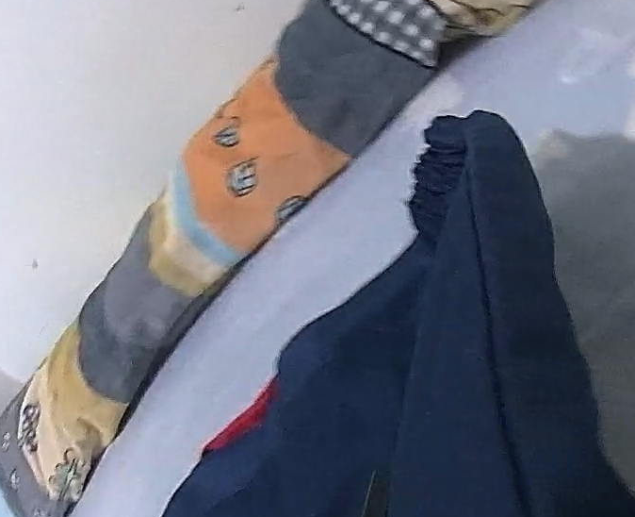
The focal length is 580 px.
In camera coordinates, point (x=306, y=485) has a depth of 27.9 cm.
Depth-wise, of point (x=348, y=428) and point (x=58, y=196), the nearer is point (x=348, y=428).
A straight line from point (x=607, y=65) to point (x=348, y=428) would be 27.1 cm long.
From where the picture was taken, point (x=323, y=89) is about 56.5 cm away.
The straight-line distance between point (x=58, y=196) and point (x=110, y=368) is 59.7 cm.
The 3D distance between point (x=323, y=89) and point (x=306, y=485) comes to 40.2 cm.
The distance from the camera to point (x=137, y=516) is 58.4 cm.
